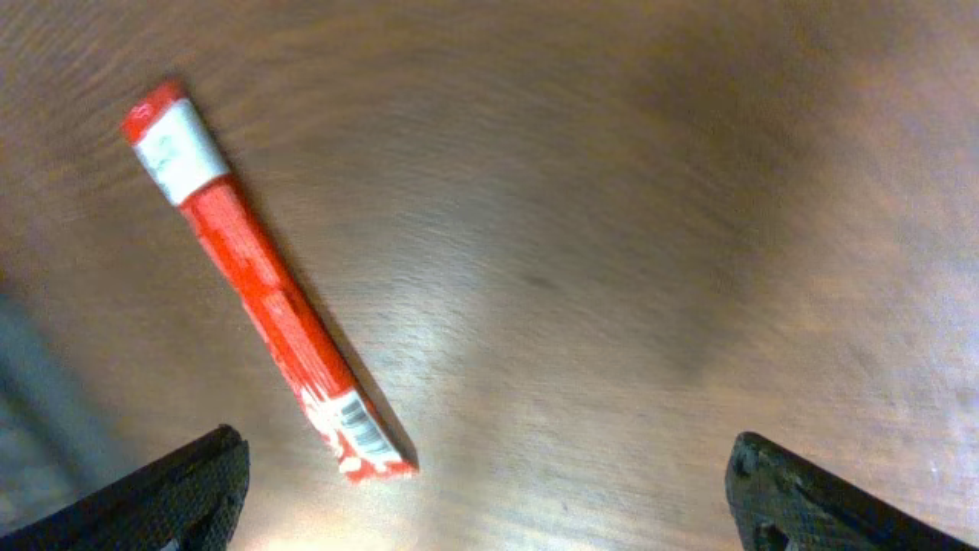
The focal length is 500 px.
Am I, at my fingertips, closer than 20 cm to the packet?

yes

